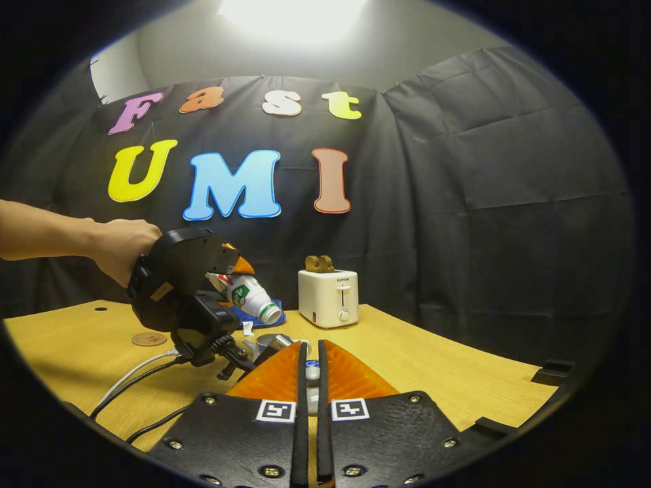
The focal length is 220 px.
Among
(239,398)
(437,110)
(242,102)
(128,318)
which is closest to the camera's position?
(239,398)

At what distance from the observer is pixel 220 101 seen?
80.2cm

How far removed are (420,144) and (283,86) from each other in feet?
2.860

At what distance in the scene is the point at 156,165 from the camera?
0.631m

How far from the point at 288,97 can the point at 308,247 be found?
36.85 inches

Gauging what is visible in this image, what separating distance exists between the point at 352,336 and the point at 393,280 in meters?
0.386

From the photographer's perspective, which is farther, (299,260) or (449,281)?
(299,260)

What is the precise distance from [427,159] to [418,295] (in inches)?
23.37

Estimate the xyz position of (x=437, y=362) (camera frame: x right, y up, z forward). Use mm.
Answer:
(190, -216, 269)

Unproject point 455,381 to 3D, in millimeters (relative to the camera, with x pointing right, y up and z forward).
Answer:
(186, -211, 199)

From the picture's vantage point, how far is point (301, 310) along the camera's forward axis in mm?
672

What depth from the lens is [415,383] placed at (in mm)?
224

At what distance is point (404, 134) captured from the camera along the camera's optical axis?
34.25 inches

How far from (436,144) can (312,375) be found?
0.932 meters

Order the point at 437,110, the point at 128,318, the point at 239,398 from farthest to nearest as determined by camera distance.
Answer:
the point at 437,110 > the point at 128,318 > the point at 239,398

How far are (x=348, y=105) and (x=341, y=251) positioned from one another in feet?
3.099

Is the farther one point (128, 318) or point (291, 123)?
point (291, 123)

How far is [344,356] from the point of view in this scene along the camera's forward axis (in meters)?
0.108

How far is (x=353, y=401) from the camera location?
6.1cm

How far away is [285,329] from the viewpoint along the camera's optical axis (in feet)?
1.738

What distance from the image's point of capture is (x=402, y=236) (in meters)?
0.788

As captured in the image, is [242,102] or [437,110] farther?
[242,102]

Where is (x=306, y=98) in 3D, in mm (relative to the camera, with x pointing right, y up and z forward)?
(-83, 915, 941)
